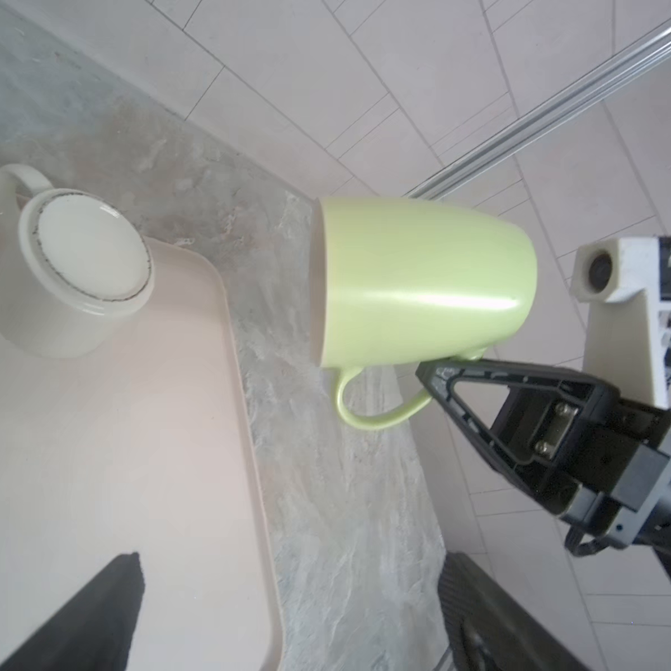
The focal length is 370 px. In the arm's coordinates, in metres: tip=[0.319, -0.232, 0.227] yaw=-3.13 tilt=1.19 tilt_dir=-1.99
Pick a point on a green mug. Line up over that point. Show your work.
Green mug: at (423, 271)
Where the gripper would land: (18, 591)
Offset right in the picture ≈ 0.058 m
Offset up in the picture ≈ 0.115 m
Picture right, in the arm's axes = (cos(yaw), sin(yaw)) = (cos(-3.13), sin(-3.13)) = (-1.000, -0.012)
Picture up, in the arm's axes = (-sin(yaw), cos(yaw)) = (0.012, -1.000)
Move = offset right * picture right + offset up * picture up = 0.058 * (-1.000, -0.012) + 0.115 * (0.012, -1.000) = (-0.057, -0.116) m
Target = tip + move = (0.319, -0.232) + (-0.057, -0.116) = (0.262, -0.348) m
Distance to move = sqrt((-0.057)^2 + (-0.116)^2) = 0.129 m
Lined up before moving (within 0.02 m)? 0.129 >= 0.02, so no
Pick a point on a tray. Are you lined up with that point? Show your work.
Tray: at (17, 467)
Where the gripper would land: (18, 591)
Offset right in the picture ≈ -0.022 m
Offset up in the picture ≈ 0.064 m
Picture right, in the arm's axes = (cos(yaw), sin(yaw)) = (cos(-3.13), sin(-3.13)) = (-1.000, -0.012)
Picture up, in the arm's axes = (-sin(yaw), cos(yaw)) = (0.012, -1.000)
Move = offset right * picture right + offset up * picture up = -0.022 * (-1.000, -0.012) + 0.064 * (0.012, -1.000) = (0.023, -0.064) m
Target = tip + move = (0.319, -0.232) + (0.023, -0.064) = (0.342, -0.296) m
Distance to move = sqrt(0.023^2 + (-0.064)^2) = 0.068 m
Lined up (within 0.02 m)? 0.068 >= 0.02, so no
